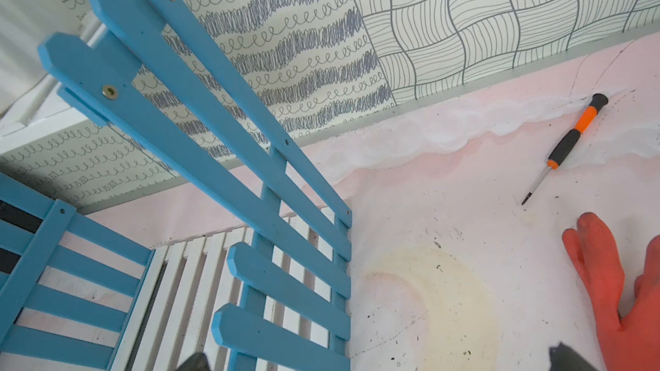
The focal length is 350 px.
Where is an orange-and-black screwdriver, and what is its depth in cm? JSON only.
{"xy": [598, 102], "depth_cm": 36.4}
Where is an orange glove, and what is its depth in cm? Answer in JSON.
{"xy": [646, 340], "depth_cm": 23.3}
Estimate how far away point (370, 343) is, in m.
0.324
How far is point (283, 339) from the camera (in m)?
0.240
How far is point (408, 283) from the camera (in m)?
0.343
